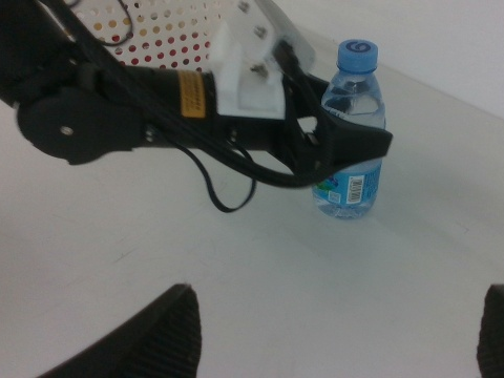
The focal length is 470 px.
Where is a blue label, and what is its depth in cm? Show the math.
Pixel: (347, 188)
Endpoints: (317, 194), (377, 183)
Size in pixels = √((377 - 317)² + (194 - 183)²) = 61 px
Physical size ≈ 5.5 cm
Distance from the camera = focal length · physical size / size in pixels = 470 · 5.5 / 61 = 42.4 cm
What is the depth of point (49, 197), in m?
0.473
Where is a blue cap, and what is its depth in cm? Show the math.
Pixel: (358, 51)
Endpoints: (338, 56), (377, 56)
Size in pixels = 377 - 338 = 39 px
Physical size ≈ 2.9 cm
Distance from the camera = focal length · physical size / size in pixels = 470 · 2.9 / 39 = 34.9 cm
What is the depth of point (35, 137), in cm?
28.8
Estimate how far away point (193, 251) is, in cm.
42.6
